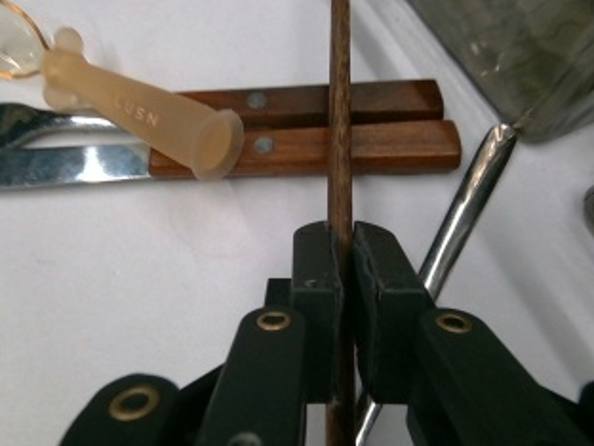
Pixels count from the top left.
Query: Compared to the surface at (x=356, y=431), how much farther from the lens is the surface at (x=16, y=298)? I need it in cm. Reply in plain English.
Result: Something like 3.7 cm.
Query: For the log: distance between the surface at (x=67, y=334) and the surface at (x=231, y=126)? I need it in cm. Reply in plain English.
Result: Around 7.5 cm.
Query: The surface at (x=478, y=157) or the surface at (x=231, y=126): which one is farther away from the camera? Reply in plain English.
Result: Farther: the surface at (x=478, y=157)
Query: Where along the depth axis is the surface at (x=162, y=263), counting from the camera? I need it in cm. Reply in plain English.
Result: The depth is 12.4 cm.
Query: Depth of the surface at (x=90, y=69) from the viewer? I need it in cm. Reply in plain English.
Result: The depth is 13.4 cm.
